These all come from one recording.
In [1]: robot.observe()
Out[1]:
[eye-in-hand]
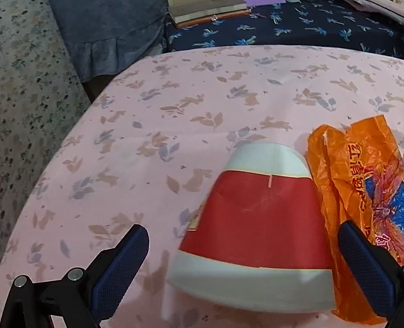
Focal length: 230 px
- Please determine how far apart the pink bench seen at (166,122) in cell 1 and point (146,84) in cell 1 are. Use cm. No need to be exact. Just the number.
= 11
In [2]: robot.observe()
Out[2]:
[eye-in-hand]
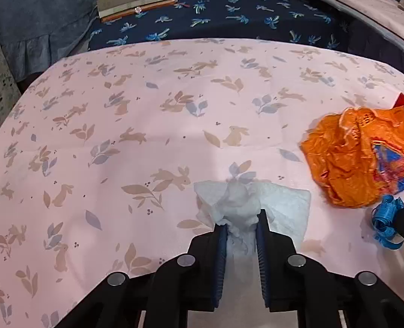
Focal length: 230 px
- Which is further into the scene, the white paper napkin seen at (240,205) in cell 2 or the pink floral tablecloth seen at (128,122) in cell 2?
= pink floral tablecloth
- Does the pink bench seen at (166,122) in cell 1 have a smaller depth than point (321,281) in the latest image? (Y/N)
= N.
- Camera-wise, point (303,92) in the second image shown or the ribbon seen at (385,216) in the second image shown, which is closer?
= ribbon seen at (385,216) in the second image shown
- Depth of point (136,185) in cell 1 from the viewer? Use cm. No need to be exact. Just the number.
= 20
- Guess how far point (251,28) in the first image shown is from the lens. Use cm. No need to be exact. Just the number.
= 46
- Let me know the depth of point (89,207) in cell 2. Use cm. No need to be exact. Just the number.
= 17
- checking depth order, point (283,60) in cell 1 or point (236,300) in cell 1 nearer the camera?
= point (236,300) in cell 1
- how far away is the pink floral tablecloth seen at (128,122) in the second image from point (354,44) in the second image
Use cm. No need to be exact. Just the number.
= 71
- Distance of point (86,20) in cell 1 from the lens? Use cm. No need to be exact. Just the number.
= 55
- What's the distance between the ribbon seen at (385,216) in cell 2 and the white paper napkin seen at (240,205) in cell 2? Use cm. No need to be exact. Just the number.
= 10
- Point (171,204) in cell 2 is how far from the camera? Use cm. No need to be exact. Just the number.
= 16
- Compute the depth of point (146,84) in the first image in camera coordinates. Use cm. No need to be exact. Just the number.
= 32
